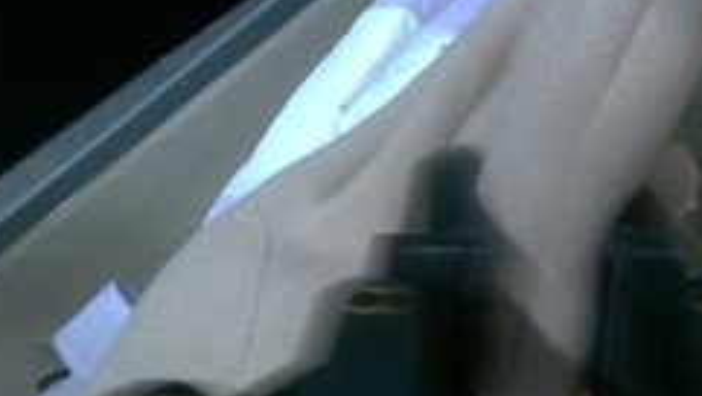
Seen from the camera, which is farther off, the point at x=353, y=103 or the point at x=50, y=231? The point at x=50, y=231.
The point at x=423, y=59 from the point at x=353, y=103, distance? 2.8 cm.
How far is the point at x=627, y=382 from where the picture was taken? 7.4 cm.
